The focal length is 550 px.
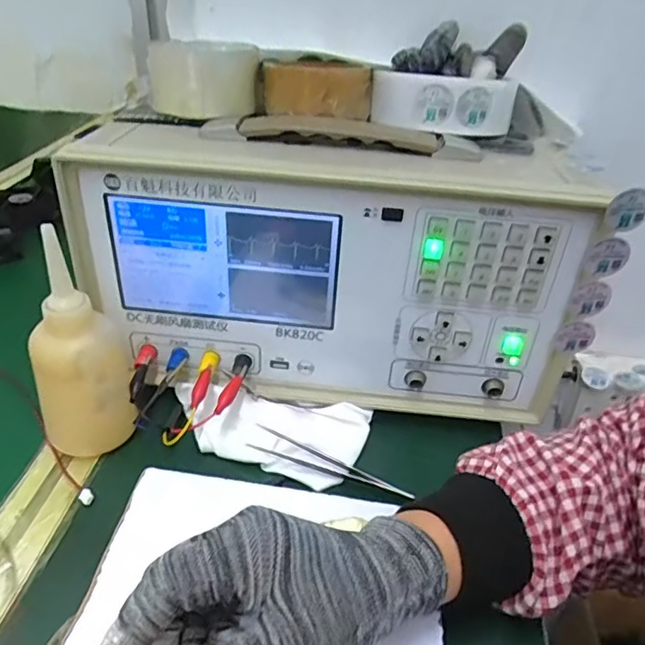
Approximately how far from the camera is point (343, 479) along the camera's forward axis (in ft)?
1.252

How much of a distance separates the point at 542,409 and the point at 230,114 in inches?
12.79

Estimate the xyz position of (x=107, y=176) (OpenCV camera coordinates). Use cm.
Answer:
(-13.9, -9.4, 35.3)

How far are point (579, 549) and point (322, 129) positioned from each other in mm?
302

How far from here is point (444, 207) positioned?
34.1 centimetres

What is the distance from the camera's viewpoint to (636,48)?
1.619 feet

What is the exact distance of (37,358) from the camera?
35.7 cm

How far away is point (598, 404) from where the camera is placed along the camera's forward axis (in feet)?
1.917

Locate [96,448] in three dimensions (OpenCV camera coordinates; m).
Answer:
(-0.158, 0.088, 0.381)

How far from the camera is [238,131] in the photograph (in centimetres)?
38.2

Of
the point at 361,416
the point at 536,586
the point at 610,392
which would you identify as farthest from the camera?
the point at 610,392

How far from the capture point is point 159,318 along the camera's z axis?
16.20 inches

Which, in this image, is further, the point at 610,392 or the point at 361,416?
the point at 610,392

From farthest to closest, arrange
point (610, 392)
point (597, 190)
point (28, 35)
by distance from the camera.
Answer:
1. point (610, 392)
2. point (28, 35)
3. point (597, 190)

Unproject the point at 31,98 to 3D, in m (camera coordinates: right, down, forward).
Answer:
(-0.282, -0.217, 0.530)

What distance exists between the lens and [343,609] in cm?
23.6

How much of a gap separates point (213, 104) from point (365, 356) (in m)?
0.215

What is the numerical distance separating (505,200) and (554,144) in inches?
4.90

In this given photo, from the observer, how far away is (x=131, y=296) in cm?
40.3

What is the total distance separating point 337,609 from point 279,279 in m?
0.217

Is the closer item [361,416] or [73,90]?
[361,416]

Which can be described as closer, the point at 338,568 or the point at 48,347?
the point at 338,568

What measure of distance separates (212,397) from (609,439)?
0.278 metres
